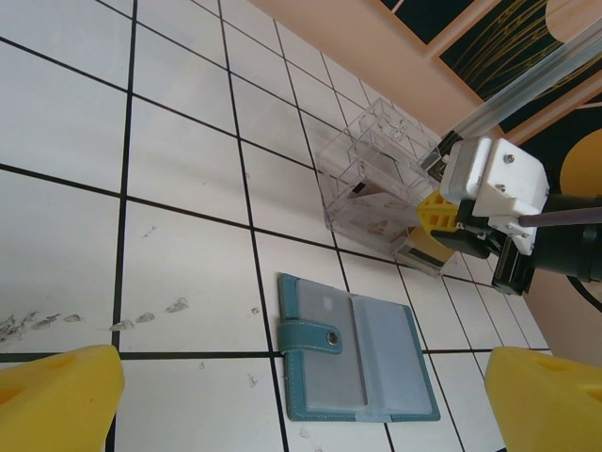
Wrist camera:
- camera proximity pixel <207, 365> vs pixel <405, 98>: pixel <207, 365>
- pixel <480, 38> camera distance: 27.5 inches
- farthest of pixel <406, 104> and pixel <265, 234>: pixel <406, 104>
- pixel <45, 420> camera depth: 2.7 inches
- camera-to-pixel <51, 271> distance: 7.3 inches
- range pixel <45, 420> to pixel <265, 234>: 9.4 inches
